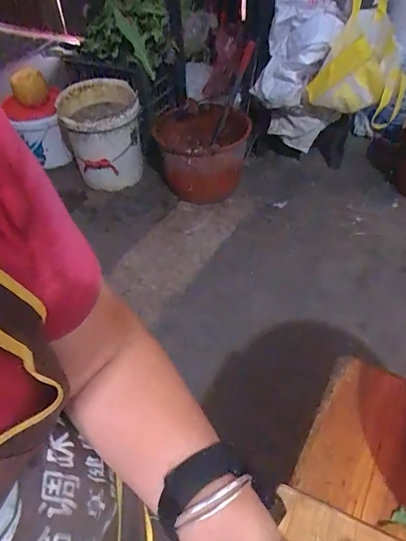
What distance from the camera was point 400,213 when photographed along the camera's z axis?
54.54 inches

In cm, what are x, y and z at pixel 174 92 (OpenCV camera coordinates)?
(-10.1, -62.6, 143.6)

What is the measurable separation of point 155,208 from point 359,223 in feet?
2.323

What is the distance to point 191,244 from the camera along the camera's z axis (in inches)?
51.61

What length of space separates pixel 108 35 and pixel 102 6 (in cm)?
8.1

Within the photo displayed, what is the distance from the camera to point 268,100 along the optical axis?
4.500 feet

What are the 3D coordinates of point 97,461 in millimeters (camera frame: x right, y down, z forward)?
(-86, 157, 337)

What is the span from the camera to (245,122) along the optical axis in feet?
4.761

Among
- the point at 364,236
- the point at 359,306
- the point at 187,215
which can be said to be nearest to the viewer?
the point at 359,306

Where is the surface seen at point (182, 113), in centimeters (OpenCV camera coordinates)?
(-7.4, -55.5, 144.7)

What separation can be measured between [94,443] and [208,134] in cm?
133.6

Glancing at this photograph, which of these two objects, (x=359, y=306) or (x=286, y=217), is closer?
(x=359, y=306)

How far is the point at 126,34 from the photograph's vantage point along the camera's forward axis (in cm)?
136.6

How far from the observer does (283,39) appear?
1269 millimetres

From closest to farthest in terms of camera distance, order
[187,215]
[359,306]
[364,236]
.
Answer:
[359,306]
[364,236]
[187,215]

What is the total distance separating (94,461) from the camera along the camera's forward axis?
33.4 cm

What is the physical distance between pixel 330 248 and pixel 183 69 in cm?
79.0

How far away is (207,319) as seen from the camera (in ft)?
3.988

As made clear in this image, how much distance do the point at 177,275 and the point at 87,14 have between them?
3.046ft

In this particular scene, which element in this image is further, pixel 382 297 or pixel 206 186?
pixel 206 186

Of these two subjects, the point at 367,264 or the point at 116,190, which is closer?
the point at 367,264

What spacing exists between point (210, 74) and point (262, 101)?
25.7cm

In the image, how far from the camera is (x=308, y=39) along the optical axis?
1.161m
